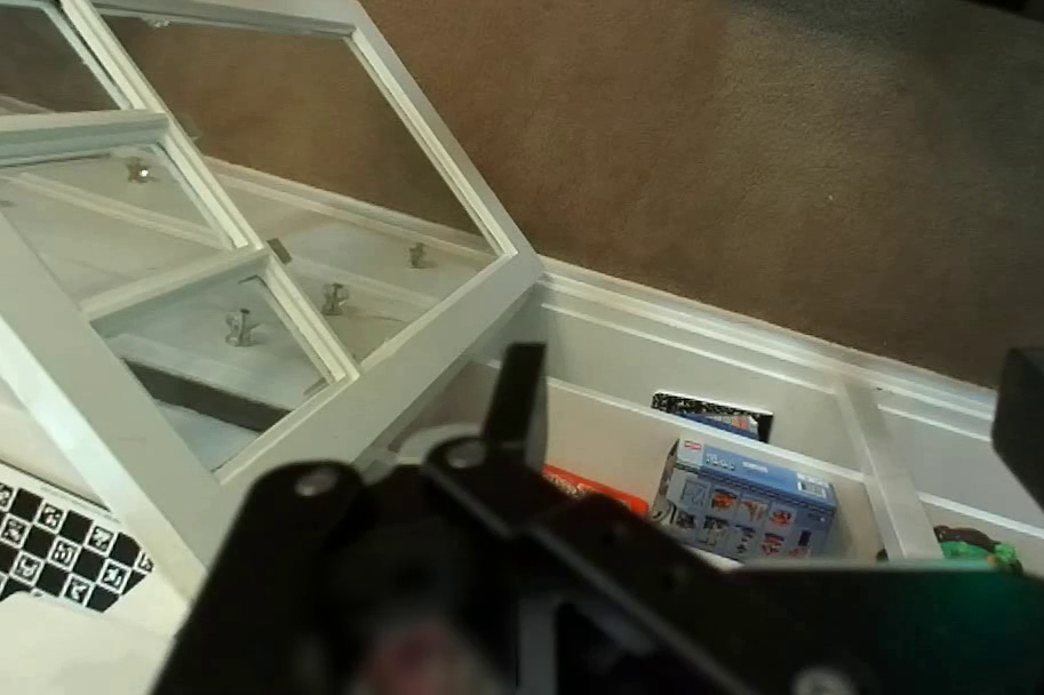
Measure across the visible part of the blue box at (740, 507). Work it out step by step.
Physical size ≈ 20.8 cm
Edge pixels: (661, 482), (833, 537)
Size in pixels = √((833 − 661)² + (537 − 482)²) = 181 px
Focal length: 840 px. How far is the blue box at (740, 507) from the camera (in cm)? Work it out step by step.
Depth = focal length × physical size ÷ size in pixels = 840 × 20.8 ÷ 181 = 96.5 cm
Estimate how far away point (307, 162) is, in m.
1.454
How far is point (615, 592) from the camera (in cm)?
8.3
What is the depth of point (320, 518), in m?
0.101
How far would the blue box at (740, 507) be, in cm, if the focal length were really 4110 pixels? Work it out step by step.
Depth = focal length × physical size ÷ size in pixels = 4110 × 20.8 ÷ 181 = 472.3 cm
